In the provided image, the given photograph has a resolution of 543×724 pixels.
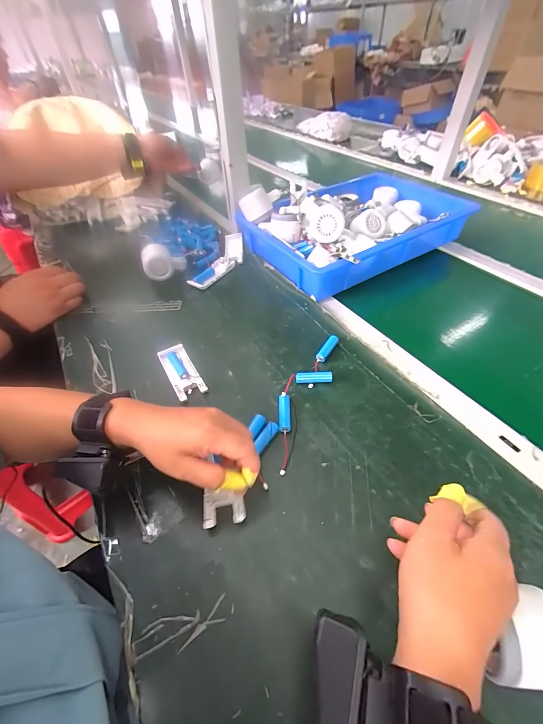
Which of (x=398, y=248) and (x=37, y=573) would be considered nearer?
(x=37, y=573)

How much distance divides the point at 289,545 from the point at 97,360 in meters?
0.38

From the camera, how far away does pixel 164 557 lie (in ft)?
0.95

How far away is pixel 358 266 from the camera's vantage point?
0.52m

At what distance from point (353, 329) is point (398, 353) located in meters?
0.08

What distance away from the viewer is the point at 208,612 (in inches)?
10.35

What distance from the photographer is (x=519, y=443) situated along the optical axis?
1.153 feet

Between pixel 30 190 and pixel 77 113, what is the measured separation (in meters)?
0.38

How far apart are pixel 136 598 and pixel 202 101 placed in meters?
2.33

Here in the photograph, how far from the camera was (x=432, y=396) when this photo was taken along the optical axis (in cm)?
40.1

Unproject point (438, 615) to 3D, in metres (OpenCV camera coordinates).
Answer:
(0.097, 0.148, 0.177)

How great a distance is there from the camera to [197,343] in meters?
0.49

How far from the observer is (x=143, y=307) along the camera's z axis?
0.55 m

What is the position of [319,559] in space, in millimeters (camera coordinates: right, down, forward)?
(46, 186, 286)

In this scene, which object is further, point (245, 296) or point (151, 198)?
point (151, 198)

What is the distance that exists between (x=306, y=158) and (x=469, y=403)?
54.21 inches

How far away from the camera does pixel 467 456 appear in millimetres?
346

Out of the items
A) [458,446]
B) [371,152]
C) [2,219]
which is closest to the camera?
[458,446]

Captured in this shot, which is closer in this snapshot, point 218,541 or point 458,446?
point 218,541

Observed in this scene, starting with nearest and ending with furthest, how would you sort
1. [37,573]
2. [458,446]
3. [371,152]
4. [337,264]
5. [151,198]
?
[37,573] < [458,446] < [337,264] < [151,198] < [371,152]

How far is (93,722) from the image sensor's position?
0.683 feet

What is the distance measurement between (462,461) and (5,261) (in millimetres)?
2051

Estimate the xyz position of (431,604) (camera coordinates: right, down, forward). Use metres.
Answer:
(0.095, 0.145, 0.181)
